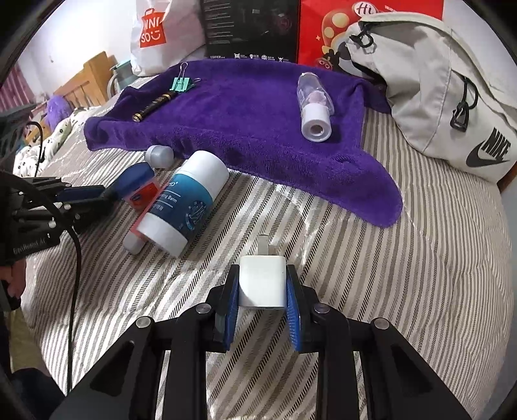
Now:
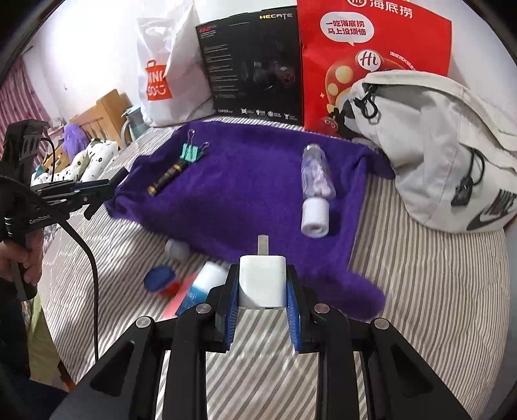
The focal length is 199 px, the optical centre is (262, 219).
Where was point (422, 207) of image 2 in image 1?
[420, 131]
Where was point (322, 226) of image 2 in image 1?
[324, 126]
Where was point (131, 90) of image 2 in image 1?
[120, 52]
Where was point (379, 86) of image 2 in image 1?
[374, 24]
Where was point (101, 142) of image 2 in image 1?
[84, 110]
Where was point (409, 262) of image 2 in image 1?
[416, 182]
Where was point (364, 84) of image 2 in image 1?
[360, 22]
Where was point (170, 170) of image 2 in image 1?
[159, 99]
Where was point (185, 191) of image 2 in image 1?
[173, 113]
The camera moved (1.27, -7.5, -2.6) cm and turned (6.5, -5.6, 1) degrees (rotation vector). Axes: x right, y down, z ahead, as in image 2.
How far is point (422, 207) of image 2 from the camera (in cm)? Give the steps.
In image 1: (420, 131)
Lens distortion: too large to triangulate
Depth ≈ 18.0 cm
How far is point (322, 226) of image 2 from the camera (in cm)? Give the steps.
In image 1: (324, 126)
Lens distortion: too large to triangulate
Depth ≈ 19.0 cm
